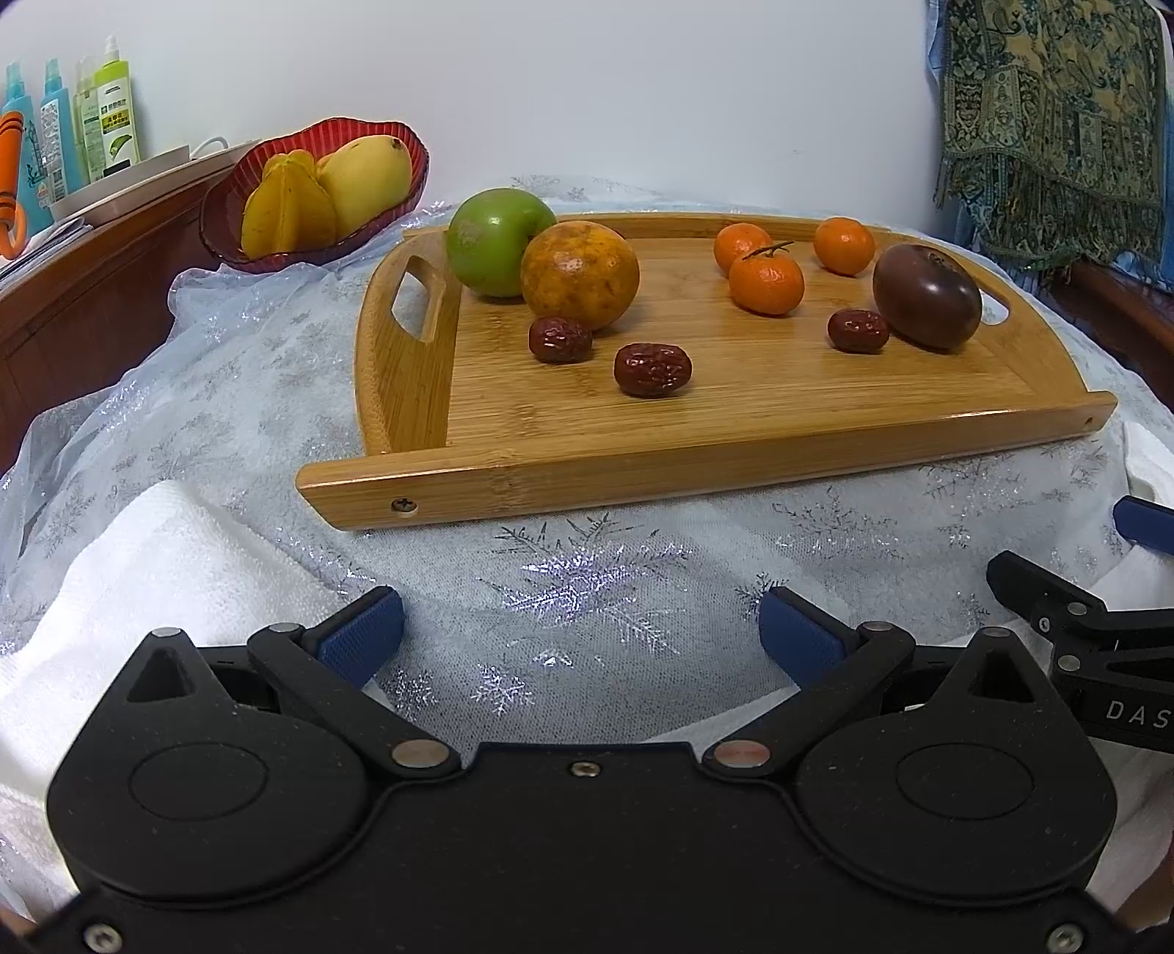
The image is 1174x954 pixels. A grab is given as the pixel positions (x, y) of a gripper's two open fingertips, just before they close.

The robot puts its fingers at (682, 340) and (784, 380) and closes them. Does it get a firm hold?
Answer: No

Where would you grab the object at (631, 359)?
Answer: [[584, 383], [713, 380]]

